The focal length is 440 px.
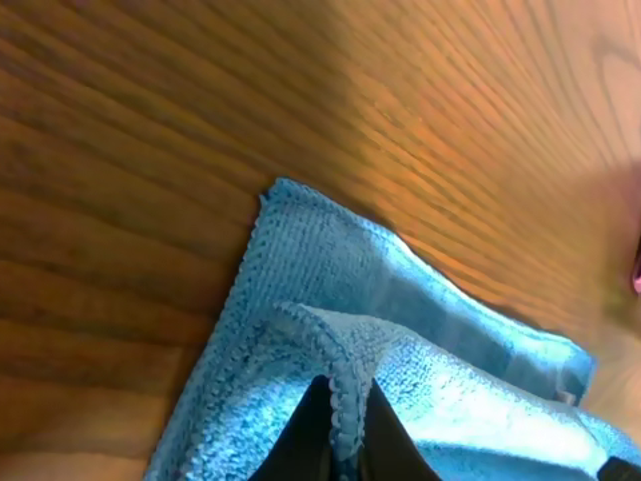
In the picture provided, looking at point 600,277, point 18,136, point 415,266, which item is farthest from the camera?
point 600,277

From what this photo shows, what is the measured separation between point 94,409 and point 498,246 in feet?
0.59

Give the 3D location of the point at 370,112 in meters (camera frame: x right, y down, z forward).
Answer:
(0.016, -0.040, 0.135)

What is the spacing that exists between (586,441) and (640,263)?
24.4cm

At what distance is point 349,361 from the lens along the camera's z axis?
0.09 m

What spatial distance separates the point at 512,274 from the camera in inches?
8.71

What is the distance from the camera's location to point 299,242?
0.397 feet

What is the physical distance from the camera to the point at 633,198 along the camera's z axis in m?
0.36

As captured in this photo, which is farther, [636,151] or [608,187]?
[636,151]

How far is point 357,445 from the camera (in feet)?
0.21

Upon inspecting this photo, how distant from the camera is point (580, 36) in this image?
23.5 cm

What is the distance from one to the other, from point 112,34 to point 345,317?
8.4 centimetres

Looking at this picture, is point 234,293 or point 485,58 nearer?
point 234,293

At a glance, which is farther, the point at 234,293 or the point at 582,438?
the point at 582,438

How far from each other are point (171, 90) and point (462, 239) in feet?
0.43

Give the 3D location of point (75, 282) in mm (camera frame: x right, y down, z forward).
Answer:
(-49, 8, 88)

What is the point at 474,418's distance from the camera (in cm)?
16.9

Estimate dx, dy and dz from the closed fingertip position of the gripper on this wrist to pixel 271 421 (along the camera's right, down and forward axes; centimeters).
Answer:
(-1.5, 1.4, 1.9)

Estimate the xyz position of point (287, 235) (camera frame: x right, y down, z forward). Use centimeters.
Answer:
(-0.9, -0.1, 11.8)

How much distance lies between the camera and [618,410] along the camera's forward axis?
18.06 inches

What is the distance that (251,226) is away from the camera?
11.3 centimetres

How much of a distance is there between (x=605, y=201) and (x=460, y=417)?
23.8 centimetres

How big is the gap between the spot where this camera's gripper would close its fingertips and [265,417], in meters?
0.03

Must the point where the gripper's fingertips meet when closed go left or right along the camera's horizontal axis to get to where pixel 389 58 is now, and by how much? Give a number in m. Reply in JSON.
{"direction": "right", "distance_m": 0.019}

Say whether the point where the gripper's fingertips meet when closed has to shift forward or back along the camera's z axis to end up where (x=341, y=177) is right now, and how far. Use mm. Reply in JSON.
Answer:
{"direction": "forward", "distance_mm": 36}

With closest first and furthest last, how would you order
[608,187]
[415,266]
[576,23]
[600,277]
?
[415,266], [576,23], [608,187], [600,277]

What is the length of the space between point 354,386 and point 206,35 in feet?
0.27
